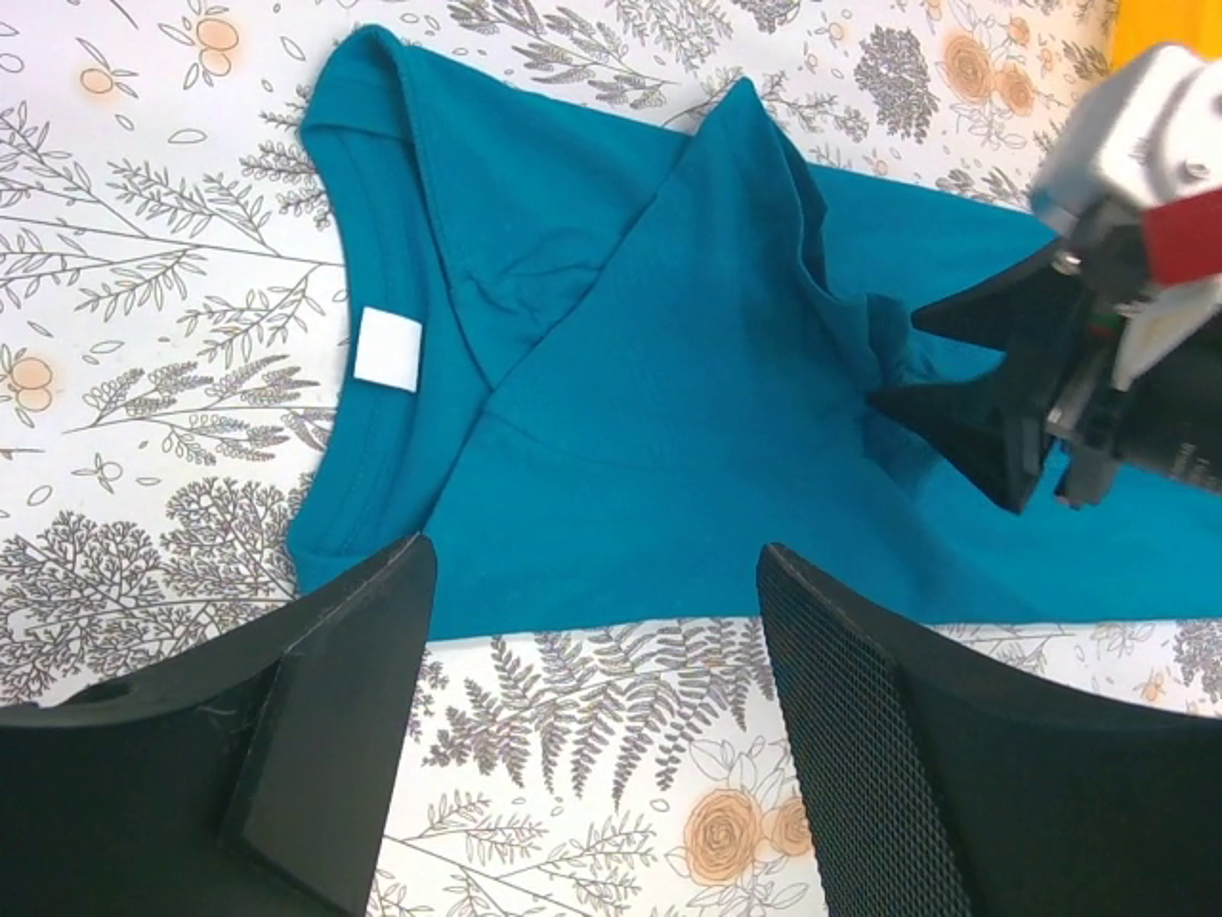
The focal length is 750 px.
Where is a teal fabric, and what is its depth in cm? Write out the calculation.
Location: (663, 314)
Endpoints: (752, 611), (768, 118)
Apparent span = √((768 − 752)² + (611 − 118)²) = 493 px
Real span ≈ 21.4 cm
Depth = focal length × real span ÷ apparent span = 750 × 21.4 ÷ 493 = 32.6 cm
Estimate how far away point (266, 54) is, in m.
0.261
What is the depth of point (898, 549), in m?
0.369
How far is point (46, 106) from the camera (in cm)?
23.3
